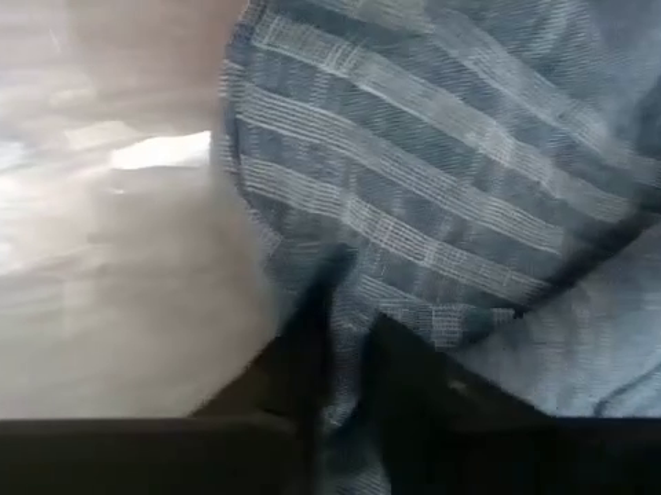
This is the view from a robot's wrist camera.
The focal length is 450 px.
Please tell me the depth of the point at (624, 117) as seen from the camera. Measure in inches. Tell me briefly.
The estimated depth of the point at (624, 117) from the camera is 5.4 inches.

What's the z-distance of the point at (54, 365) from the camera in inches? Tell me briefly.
In this image, the depth of the point at (54, 365) is roughly 3.5 inches.

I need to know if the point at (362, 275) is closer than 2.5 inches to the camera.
No.

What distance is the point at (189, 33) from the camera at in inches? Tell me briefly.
The point at (189, 33) lies at roughly 3.7 inches from the camera.

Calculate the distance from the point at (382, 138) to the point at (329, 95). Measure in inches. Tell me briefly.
Straight-line distance, the point at (382, 138) to the point at (329, 95): 0.6 inches.

